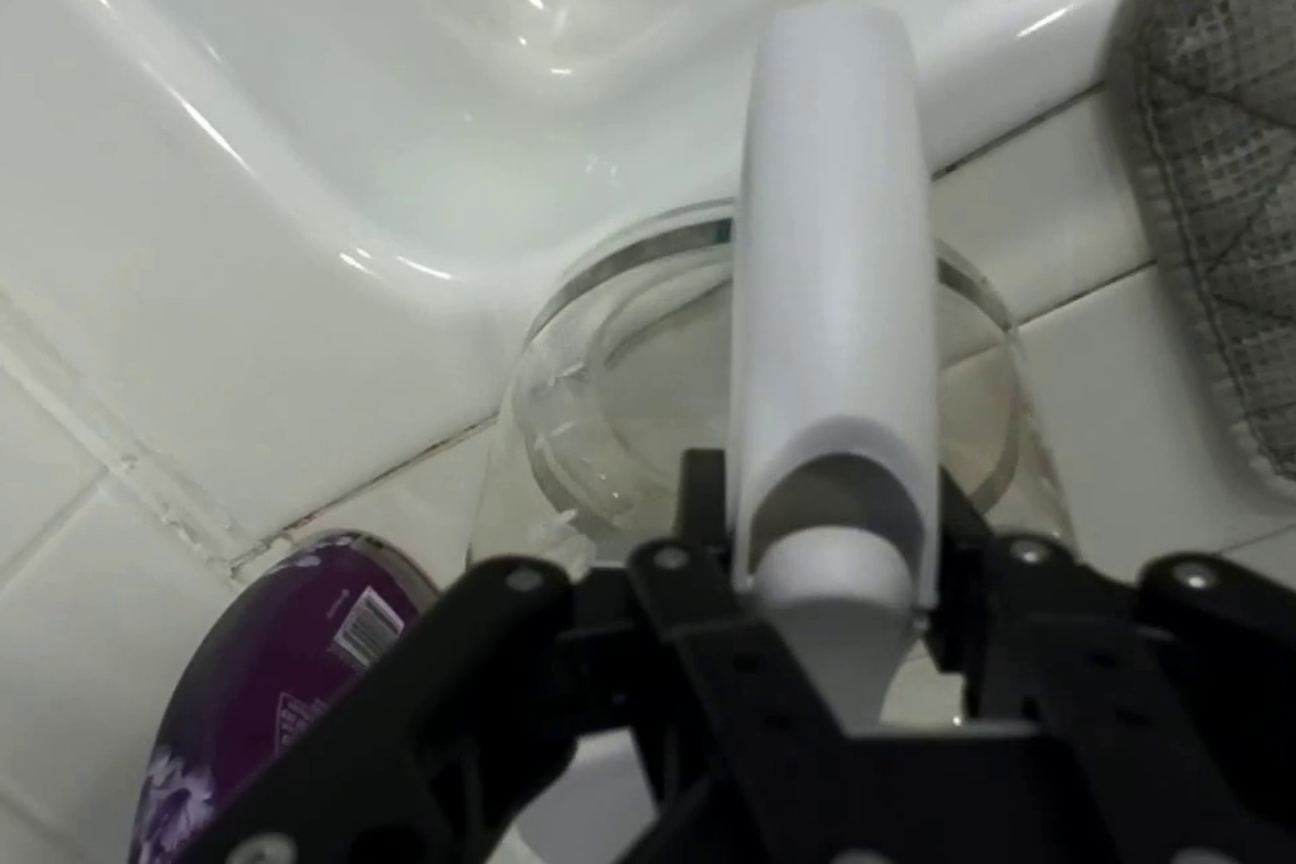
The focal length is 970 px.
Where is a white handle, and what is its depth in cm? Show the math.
Position in the image: (835, 268)
Edges: (731, 365), (938, 365)
Size in pixels = 938 - 731 = 207 px
Physical size ≈ 3.1 cm
Depth = focal length × physical size / size in pixels = 970 × 3.1 / 207 = 14.5 cm
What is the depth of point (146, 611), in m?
0.350
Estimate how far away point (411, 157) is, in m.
0.358
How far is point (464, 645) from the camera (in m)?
0.107
